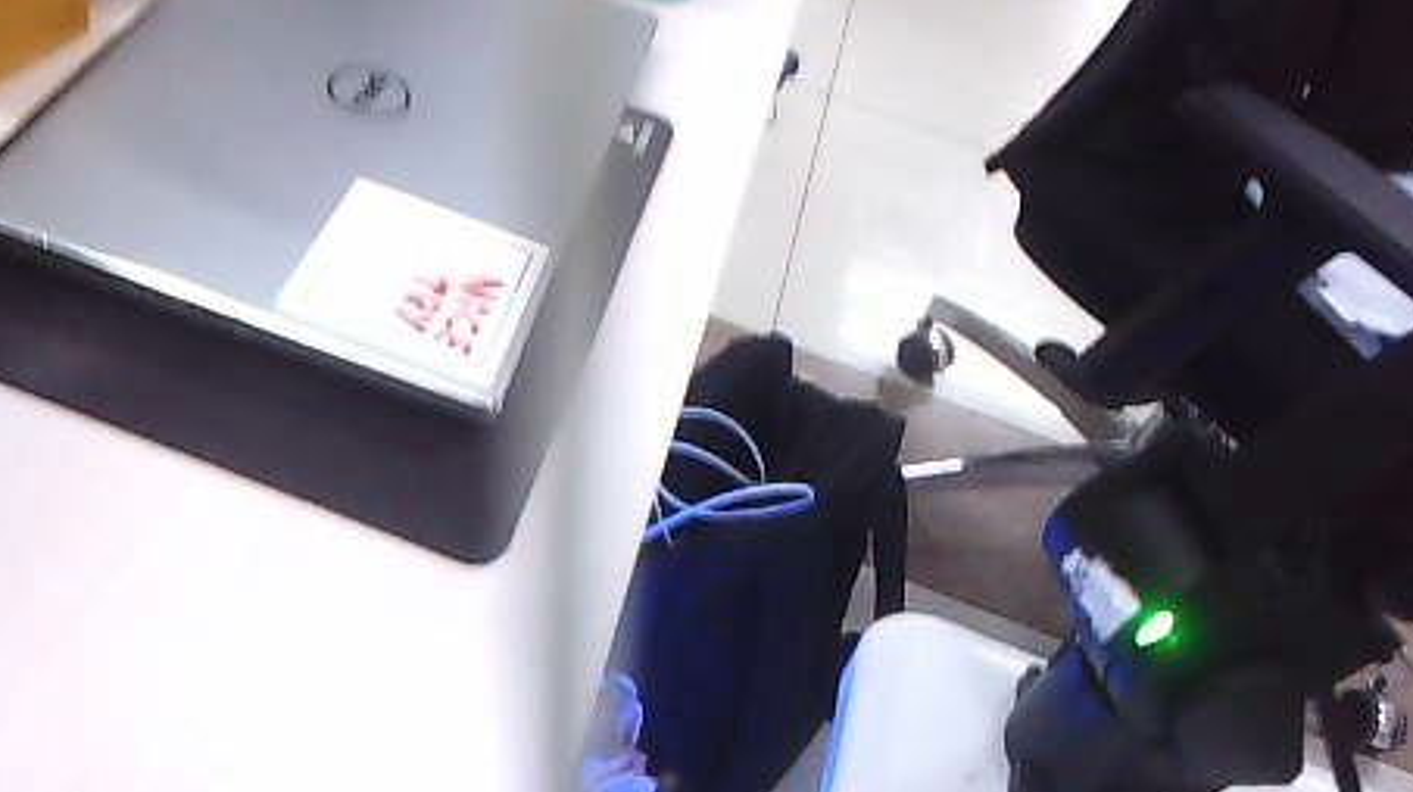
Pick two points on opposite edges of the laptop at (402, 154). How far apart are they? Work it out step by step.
True span ≈ 23.2 cm
Endpoints: (117, 44), (579, 223)
Span in pixels = √((579 − 117)² + (223 − 44)²) = 495 px
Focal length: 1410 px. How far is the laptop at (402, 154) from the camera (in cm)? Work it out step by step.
Depth = focal length × true span ÷ span in pixels = 1410 × 23.2 ÷ 495 = 66.1 cm
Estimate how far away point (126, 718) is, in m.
0.440
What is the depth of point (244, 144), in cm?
62.7
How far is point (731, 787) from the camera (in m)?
1.116
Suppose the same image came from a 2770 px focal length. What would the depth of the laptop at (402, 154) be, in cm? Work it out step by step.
Depth = focal length × true span ÷ span in pixels = 2770 × 23.2 ÷ 495 = 129.8 cm
